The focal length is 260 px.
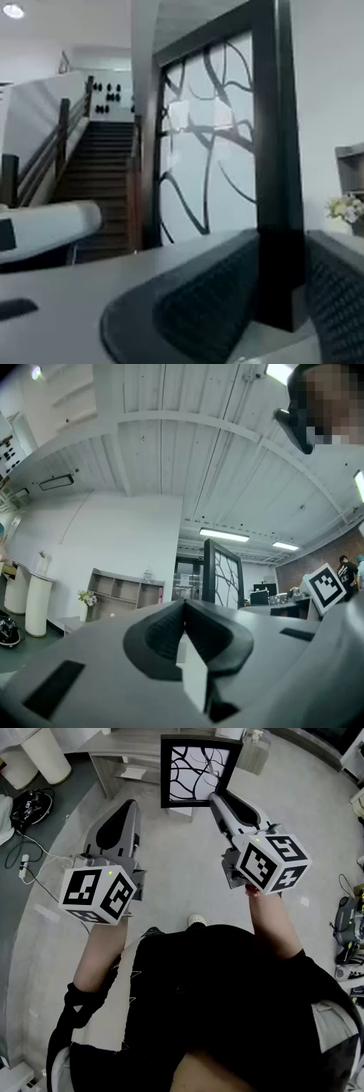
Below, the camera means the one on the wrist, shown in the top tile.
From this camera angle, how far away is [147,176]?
0.556ft

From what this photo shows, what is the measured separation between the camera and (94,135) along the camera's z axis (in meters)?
6.318

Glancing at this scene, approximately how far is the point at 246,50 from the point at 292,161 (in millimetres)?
61

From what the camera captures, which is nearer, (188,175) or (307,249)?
(307,249)

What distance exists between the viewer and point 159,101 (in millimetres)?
162

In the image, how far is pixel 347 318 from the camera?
79mm

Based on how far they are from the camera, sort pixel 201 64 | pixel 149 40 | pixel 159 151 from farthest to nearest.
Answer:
pixel 149 40 > pixel 159 151 > pixel 201 64

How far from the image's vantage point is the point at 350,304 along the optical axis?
3.02 inches

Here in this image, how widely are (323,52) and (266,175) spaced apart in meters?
1.743

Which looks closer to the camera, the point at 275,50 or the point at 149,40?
the point at 275,50

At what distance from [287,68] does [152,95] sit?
89 millimetres

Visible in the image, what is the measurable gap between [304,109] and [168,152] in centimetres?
184.2

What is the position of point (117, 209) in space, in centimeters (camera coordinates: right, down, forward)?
(-100.8, 44.4, 443.5)

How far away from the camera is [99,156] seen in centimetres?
562.7

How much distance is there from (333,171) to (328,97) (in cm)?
49.4

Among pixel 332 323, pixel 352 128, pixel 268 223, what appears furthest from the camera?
pixel 352 128

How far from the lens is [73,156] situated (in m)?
5.448

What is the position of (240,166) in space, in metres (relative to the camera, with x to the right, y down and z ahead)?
(0.027, -0.007, 0.123)

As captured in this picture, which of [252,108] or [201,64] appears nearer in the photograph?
[252,108]

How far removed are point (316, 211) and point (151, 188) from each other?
1.828 meters

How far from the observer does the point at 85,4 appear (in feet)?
14.055

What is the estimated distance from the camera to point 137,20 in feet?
6.845

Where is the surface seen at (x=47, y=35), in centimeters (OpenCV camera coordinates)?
(-317.7, -292.6, 526.1)
